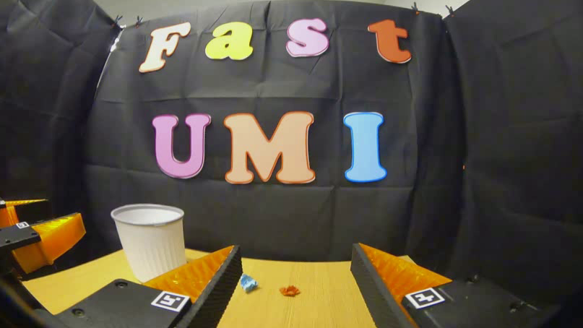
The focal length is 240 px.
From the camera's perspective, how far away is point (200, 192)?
95.8 cm

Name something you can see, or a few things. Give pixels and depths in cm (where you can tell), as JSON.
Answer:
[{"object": "red scrap", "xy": [289, 291], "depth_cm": 62.1}, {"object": "blue scrap", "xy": [248, 282], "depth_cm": 64.8}, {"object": "desktop", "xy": [324, 319]}]

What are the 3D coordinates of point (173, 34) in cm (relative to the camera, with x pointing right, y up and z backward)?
(-66.5, 79.4, -96.7)

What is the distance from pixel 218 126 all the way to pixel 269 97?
0.856 ft

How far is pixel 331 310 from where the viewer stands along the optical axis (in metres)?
0.53

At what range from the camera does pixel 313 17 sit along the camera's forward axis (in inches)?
36.85

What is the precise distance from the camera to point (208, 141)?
95.5 centimetres

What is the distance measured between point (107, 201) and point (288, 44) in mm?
1337

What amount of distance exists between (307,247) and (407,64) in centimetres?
108.3

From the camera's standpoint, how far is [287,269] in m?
0.81

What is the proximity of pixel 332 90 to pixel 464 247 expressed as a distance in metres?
1.09

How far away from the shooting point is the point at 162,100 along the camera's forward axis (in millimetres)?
963

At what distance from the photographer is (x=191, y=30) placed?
95.8cm

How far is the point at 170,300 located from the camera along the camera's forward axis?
7.6 centimetres

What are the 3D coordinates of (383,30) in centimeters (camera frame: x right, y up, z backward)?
(47.4, 76.0, -92.5)
